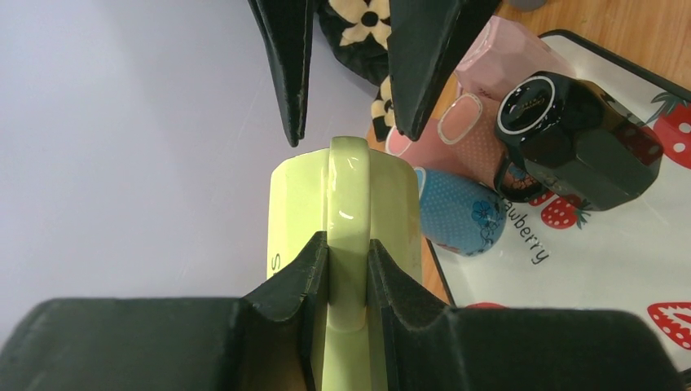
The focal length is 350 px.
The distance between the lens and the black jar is 24cm.
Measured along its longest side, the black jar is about 13cm.
